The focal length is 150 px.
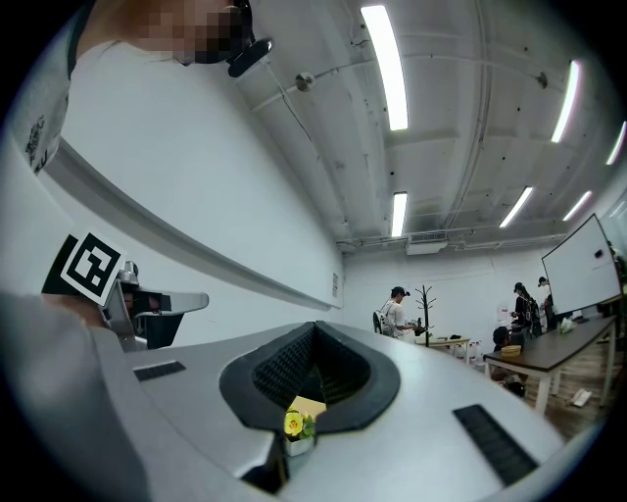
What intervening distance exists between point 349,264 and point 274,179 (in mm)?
3352

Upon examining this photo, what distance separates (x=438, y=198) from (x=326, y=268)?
2.83 m

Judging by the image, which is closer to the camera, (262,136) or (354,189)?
(262,136)

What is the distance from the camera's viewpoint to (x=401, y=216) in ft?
7.58

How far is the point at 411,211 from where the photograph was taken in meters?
2.96

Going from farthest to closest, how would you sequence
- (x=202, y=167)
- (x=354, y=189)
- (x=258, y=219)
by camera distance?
(x=354, y=189) → (x=258, y=219) → (x=202, y=167)

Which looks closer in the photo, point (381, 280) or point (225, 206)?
point (225, 206)

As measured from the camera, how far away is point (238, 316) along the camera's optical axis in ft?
3.98

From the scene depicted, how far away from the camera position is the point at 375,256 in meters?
4.13

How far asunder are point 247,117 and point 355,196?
2209 millimetres

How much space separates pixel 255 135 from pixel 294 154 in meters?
0.68

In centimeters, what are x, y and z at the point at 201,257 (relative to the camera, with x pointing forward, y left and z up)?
(98.8, 87.7, -6.4)

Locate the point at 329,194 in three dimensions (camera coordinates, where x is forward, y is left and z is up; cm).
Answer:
(260.9, -28.2, 99.9)

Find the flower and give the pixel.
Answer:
(293, 425)

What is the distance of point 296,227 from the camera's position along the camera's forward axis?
6.945ft

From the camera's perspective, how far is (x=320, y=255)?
9.323ft

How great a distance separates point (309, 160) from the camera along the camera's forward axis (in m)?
2.04

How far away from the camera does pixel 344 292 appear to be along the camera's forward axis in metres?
4.10
